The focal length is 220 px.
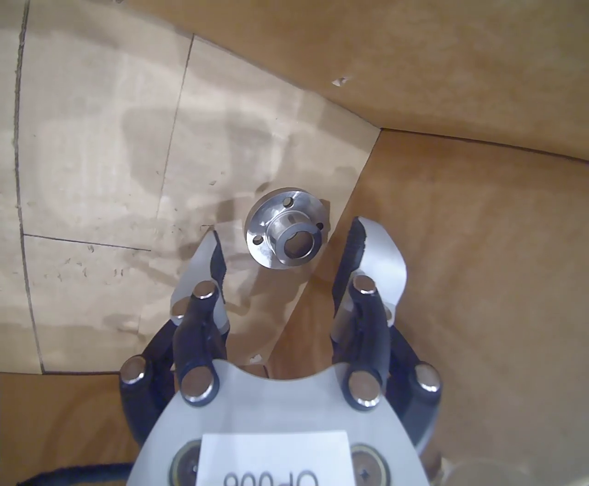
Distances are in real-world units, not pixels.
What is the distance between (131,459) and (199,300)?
0.148m

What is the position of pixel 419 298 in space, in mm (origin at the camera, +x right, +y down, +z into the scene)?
(64, 30, 102)

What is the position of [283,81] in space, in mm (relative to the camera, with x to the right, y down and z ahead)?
(-1, -78, 109)

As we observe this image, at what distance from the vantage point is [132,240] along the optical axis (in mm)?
120

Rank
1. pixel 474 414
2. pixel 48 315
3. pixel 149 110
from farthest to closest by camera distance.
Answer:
pixel 48 315 > pixel 149 110 > pixel 474 414

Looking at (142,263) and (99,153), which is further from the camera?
(142,263)

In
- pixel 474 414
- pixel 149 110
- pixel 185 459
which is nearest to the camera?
pixel 185 459

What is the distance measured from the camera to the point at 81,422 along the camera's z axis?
132 mm

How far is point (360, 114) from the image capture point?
0.407 feet

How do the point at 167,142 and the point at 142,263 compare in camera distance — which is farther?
the point at 142,263

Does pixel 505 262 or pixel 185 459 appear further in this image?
pixel 505 262

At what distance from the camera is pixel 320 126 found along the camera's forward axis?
12.5cm

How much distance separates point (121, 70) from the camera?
0.284ft

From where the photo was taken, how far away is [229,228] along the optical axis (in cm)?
13.6

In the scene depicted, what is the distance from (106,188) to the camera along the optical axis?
105 mm

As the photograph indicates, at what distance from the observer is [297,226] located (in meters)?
0.126

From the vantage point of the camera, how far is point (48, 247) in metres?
0.107

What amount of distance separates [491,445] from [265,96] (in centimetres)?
17.4

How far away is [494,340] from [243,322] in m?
0.155

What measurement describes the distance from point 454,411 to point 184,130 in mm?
170

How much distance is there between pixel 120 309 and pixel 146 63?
137 millimetres

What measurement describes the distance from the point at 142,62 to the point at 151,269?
0.345ft

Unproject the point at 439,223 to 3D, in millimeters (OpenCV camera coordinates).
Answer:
(72, -6, 99)
